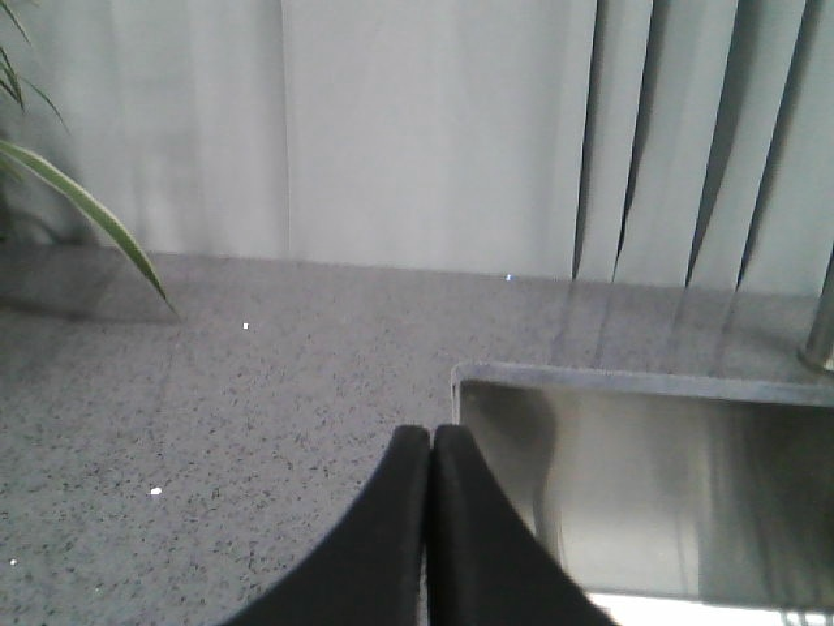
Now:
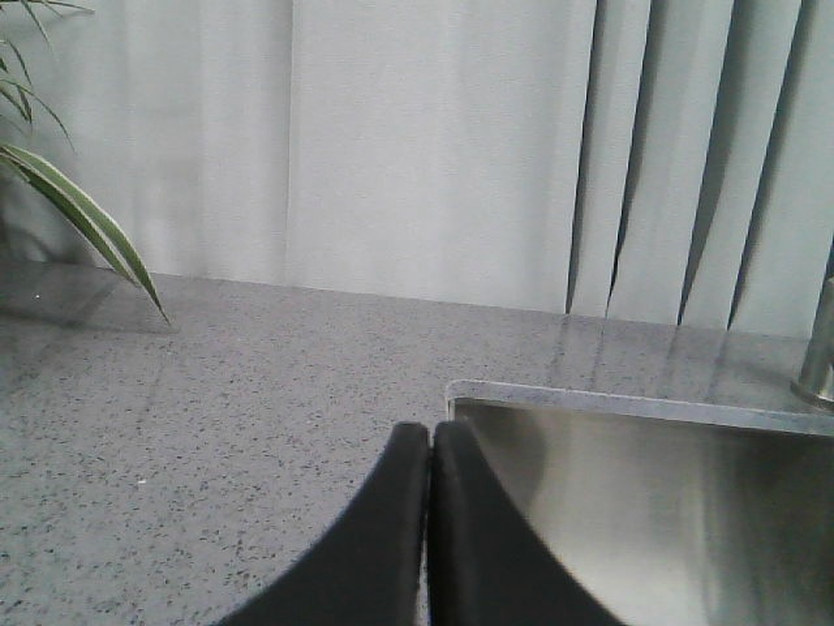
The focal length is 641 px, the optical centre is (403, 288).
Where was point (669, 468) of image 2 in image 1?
[672, 445]
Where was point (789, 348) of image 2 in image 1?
[797, 309]
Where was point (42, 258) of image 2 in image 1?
[47, 241]
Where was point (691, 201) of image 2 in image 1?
[701, 162]
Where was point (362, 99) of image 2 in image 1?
[359, 68]
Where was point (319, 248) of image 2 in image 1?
[322, 222]
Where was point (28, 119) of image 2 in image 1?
[18, 101]
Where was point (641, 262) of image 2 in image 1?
[650, 226]
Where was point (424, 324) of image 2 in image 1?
[429, 298]
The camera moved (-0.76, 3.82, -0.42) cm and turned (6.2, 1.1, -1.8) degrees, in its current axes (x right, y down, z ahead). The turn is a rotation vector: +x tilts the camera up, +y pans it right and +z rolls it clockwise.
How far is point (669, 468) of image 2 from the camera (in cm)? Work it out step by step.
Match in image 1: (672, 445)
Lens distortion: small
Corrected for the turn = (672, 445) rotated by (-6.2, -1.1, 1.8) degrees = (660, 528)
Disparity in y = 528 - 468 = 60 px
Pixels from centre = 528 - 288 = 240 px
Depth = (focal length × move down - pixels from centre × move ahead) / disparity = (641 × 3.82 - 240 × (-0.42)) / 60 = (2448.62 - (-100.8)) / 60 = 2549.42 / 60 = 42.5 cm
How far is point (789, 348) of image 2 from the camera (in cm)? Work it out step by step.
Match in image 1: (797, 309)
Lens distortion: small
Corrected for the turn = (797, 309) rotated by (-6.2, -1.1, 1.8) degrees = (782, 391)
Disparity in y = 391 - 348 = 43 px
Pixels from centre = 391 - 288 = 103 px
Depth = (focal length × move down - pixels from centre × move ahead) / disparity = (641 × 3.82 - 103 × (-0.42)) / 43 = (2448.62 - (-43.26)) / 43 = 2491.88 / 43 = 58.0 cm
